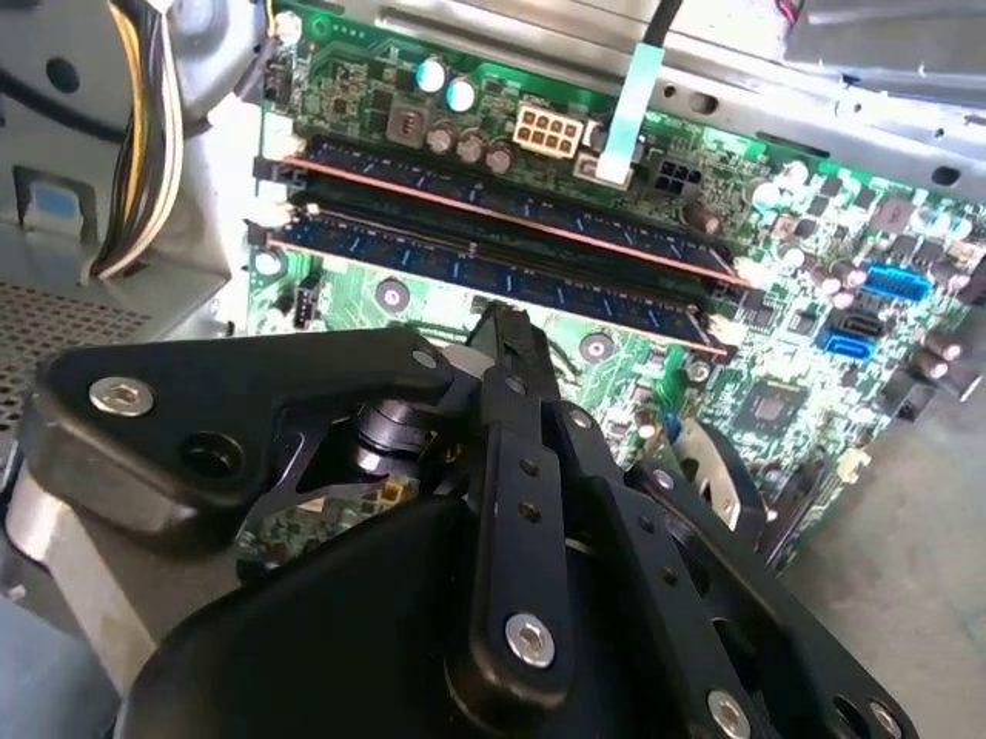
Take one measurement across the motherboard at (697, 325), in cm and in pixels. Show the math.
Real span ≈ 23.4 cm
Edges: (281, 188), (928, 401)
Apparent span = √((928 - 281)² + (401 - 188)²) = 681 px
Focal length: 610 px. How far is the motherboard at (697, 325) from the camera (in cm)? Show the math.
Distance from the camera = focal length · real span / apparent span = 610 · 23.4 / 681 = 21.0 cm
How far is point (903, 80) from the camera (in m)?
0.132
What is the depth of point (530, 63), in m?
0.184
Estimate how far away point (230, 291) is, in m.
0.221
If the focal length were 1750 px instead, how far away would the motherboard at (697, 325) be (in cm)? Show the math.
Distance from the camera = focal length · real span / apparent span = 1750 · 23.4 / 681 = 60.1 cm
